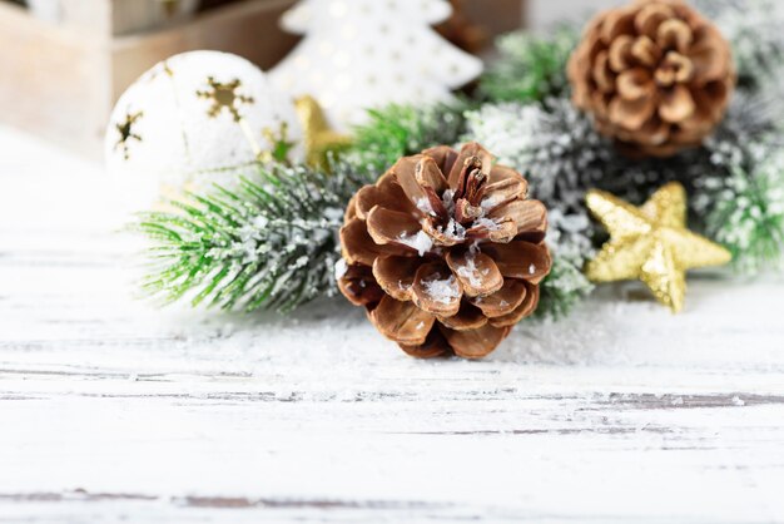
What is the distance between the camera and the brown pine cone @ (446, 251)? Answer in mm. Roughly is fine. 402mm
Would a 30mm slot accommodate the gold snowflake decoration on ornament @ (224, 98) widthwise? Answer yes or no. yes
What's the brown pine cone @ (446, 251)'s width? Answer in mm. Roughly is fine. 56mm
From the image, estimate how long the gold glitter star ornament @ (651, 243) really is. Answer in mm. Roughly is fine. 46mm
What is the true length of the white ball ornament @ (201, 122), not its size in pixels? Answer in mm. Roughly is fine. 57mm
